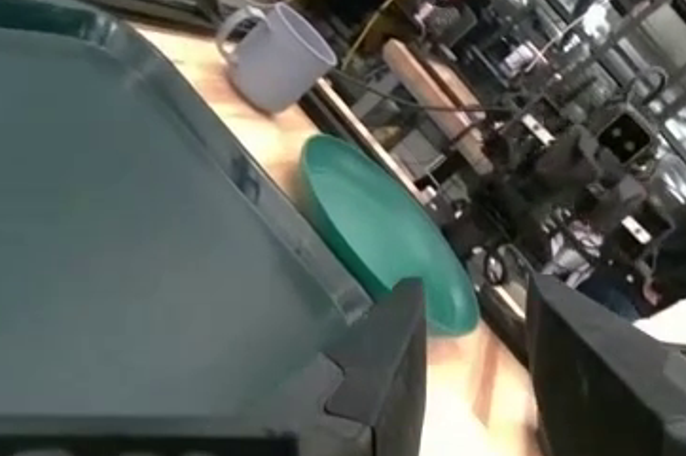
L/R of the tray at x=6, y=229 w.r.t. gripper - left
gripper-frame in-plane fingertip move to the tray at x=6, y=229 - 20.9 cm left, 5.8 cm down
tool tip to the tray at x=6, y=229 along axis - 16.8 cm
